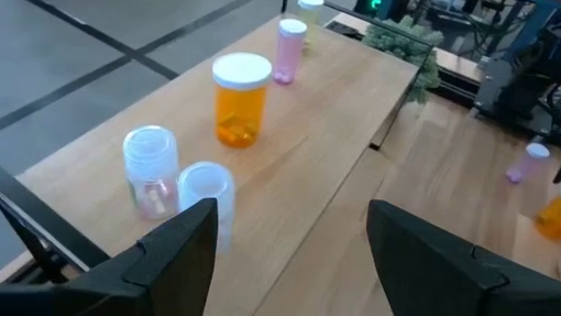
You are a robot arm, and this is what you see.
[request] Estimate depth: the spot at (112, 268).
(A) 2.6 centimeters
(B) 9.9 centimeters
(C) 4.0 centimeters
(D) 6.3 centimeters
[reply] D
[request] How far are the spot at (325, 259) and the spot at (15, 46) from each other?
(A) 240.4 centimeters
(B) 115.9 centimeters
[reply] A
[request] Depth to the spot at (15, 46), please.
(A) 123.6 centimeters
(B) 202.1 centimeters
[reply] B
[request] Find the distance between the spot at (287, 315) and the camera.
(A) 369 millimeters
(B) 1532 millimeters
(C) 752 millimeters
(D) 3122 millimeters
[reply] A
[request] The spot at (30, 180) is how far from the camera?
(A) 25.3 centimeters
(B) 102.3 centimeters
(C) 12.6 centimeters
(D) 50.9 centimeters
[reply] A
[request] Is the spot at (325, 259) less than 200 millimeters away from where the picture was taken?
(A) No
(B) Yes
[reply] A
